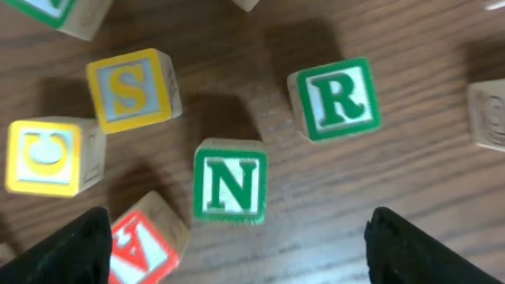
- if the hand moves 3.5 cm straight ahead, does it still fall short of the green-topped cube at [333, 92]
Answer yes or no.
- Yes.
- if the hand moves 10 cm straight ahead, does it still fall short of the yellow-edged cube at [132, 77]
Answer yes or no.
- No.
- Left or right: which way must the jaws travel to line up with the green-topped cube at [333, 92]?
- In this image, the green-topped cube at [333, 92] sits on the gripper's right.
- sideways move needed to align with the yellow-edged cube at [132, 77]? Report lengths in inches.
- With respect to the gripper tips, the lateral displacement of the yellow-edged cube at [132, 77] is 1.6 in to the left.
